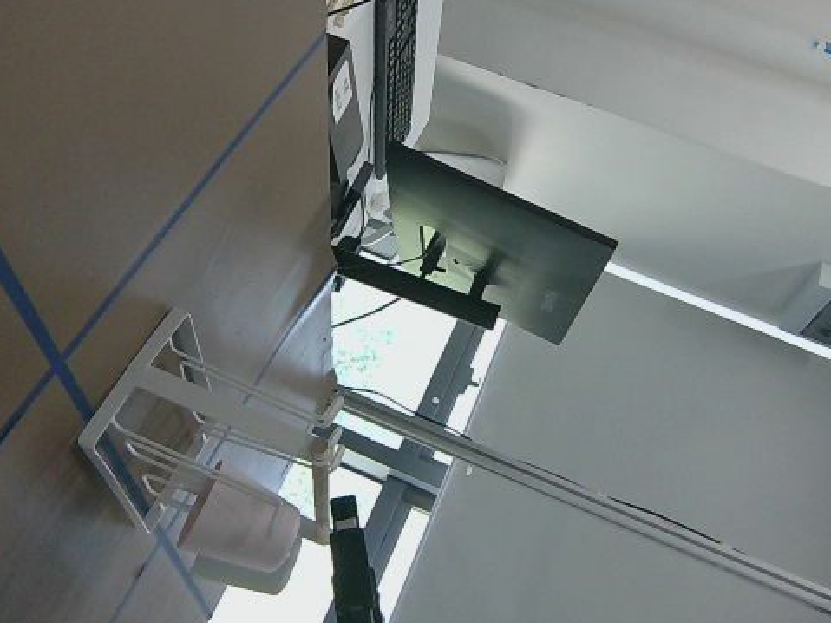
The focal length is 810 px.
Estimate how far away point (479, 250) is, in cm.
117.7
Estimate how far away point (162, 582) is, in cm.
91.0
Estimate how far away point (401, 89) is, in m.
1.46
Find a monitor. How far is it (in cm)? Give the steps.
Location: (510, 254)
Edges: (390, 201), (588, 294)
Span in the image = sqrt((588 - 390)^2 + (294 - 201)^2) = 219 px
Real span: about 31.3 cm
Depth = focal length * real span / span in the image = 810 * 31.3 / 219 = 115.8 cm
